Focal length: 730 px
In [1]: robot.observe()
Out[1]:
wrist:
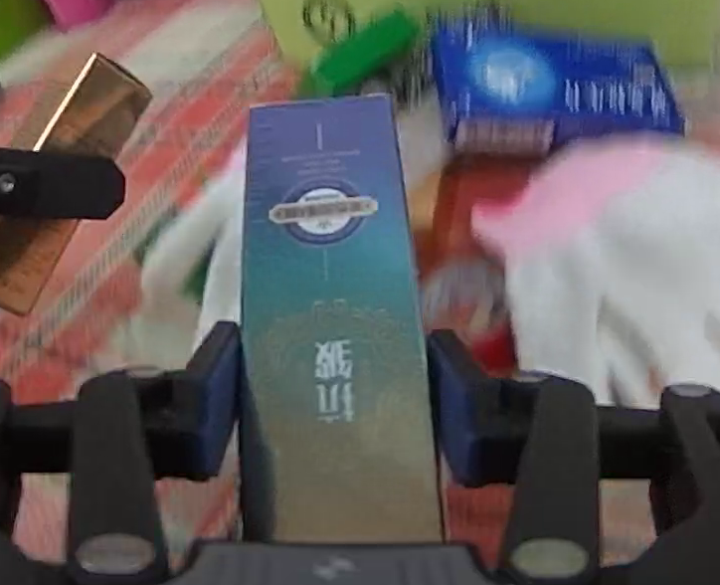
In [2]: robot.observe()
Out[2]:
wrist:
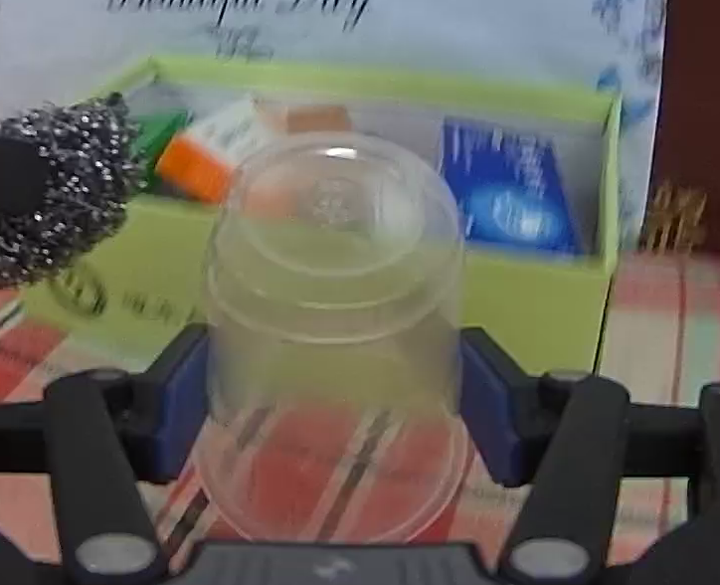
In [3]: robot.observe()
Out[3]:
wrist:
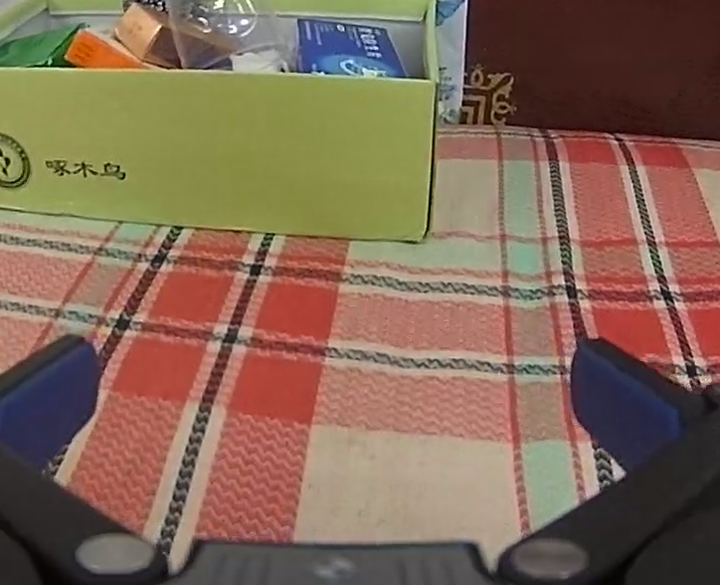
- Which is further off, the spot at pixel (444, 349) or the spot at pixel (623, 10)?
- the spot at pixel (623, 10)
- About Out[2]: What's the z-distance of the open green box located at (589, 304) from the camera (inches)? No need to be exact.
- 9 inches
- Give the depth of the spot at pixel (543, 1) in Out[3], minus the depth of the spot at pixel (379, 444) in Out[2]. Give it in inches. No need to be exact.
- 12 inches
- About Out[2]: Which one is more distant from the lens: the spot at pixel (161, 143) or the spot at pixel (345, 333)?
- the spot at pixel (161, 143)
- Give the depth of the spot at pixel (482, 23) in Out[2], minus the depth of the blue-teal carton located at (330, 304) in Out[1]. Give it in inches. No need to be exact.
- 9 inches
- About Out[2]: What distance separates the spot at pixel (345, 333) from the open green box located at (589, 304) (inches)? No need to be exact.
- 6 inches
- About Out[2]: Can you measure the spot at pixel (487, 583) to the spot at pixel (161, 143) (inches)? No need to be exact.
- 12 inches
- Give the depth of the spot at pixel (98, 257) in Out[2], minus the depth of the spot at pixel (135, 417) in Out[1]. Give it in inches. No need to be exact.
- 9 inches
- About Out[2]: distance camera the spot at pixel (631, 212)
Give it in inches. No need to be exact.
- 15 inches
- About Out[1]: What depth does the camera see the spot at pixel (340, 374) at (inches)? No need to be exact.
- 5 inches
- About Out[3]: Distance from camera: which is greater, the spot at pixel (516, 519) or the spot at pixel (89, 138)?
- the spot at pixel (89, 138)
